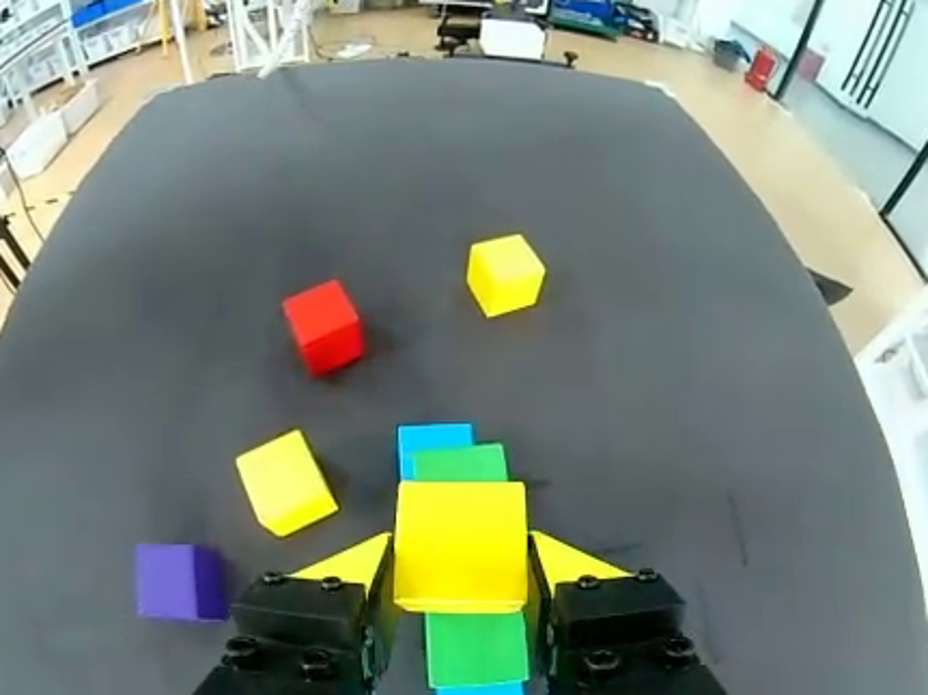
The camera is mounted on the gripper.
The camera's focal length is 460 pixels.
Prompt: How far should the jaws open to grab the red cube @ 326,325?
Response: 30 mm

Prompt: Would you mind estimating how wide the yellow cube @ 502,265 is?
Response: 43 mm

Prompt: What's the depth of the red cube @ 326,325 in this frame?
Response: 202 mm

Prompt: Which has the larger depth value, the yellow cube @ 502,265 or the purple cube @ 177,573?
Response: The yellow cube

